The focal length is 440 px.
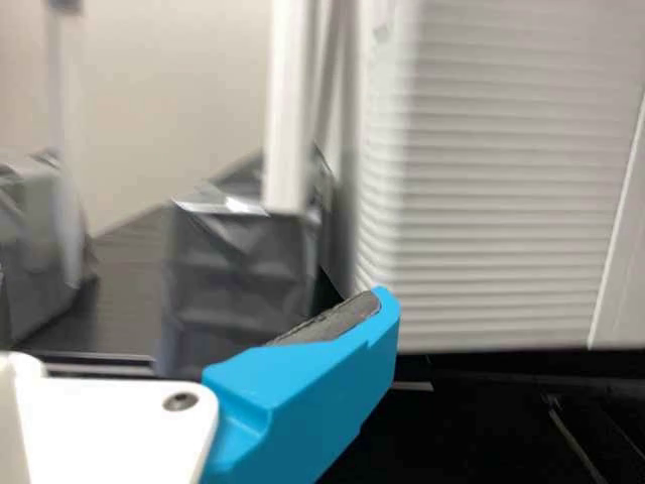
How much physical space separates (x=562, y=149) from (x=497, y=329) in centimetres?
9.7

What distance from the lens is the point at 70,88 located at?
244 mm

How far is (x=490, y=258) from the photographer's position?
22.8 centimetres

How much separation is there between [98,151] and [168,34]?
22.1cm

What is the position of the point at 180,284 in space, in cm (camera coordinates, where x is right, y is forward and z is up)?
(-8.1, 25.3, -2.4)

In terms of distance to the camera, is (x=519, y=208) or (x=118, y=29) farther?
(x=118, y=29)

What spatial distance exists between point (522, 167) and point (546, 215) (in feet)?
0.092

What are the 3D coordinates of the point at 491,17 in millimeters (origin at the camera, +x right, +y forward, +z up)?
(75, 197, 100)

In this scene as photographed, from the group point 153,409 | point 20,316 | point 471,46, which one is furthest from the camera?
point 20,316

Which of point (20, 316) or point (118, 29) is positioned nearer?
point (20, 316)

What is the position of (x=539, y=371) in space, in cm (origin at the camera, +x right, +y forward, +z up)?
(14.7, 30.0, -8.7)

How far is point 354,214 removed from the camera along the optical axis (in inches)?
10.54

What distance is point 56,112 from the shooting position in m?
0.240

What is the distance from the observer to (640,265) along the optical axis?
0.758ft

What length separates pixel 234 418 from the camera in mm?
67

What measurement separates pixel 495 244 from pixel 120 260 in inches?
16.02

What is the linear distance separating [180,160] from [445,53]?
23.29 inches

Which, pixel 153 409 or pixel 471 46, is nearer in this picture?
pixel 153 409

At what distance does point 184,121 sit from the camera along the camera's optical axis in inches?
27.50

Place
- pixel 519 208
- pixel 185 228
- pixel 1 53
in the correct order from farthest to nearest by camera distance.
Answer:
pixel 1 53
pixel 185 228
pixel 519 208

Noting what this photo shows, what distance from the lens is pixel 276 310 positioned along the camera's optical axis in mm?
254

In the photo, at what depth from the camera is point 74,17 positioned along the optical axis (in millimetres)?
241

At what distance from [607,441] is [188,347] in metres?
0.379
